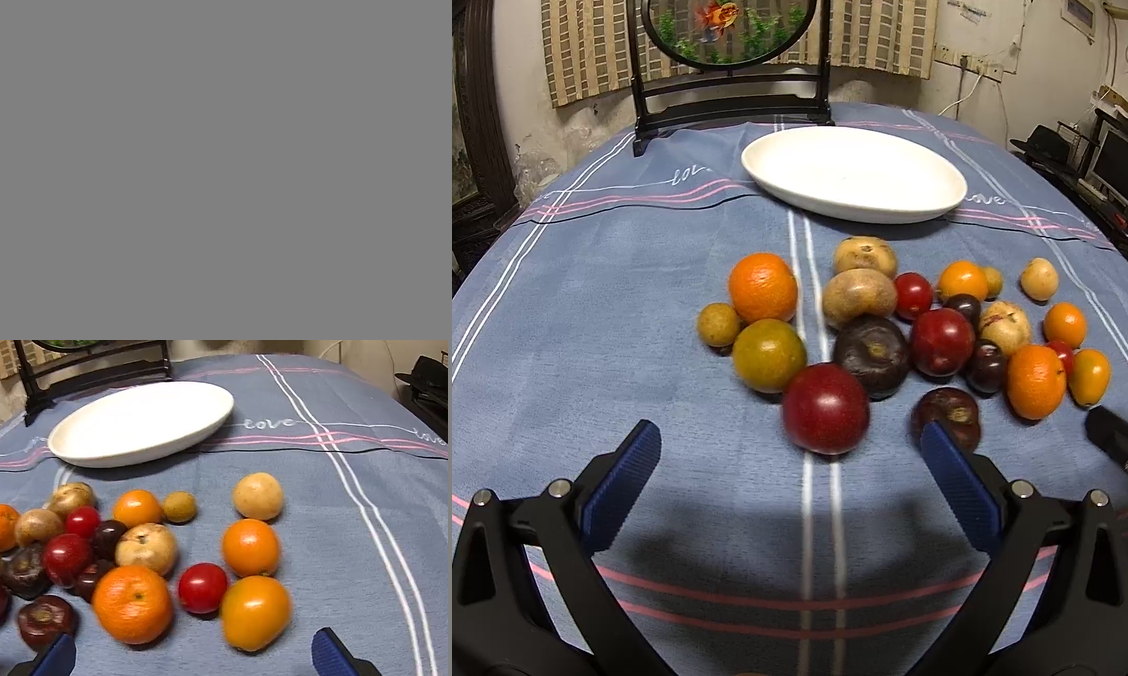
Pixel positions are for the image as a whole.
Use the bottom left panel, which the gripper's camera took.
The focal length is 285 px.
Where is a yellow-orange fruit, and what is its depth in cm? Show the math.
Position in the image: (257, 612)
Opposite edges: (225, 638), (282, 585)
Span in pixels = sqrt((282 - 225)^2 + (638 - 585)^2) = 78 px
Real span ≈ 4.0 cm
Depth = focal length * real span / span in pixels = 285 * 4.0 / 78 = 14.6 cm
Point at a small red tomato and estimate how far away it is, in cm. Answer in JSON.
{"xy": [202, 587], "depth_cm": 15.8}
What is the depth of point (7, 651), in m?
0.162
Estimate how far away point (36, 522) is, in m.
0.201
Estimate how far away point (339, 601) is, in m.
0.161
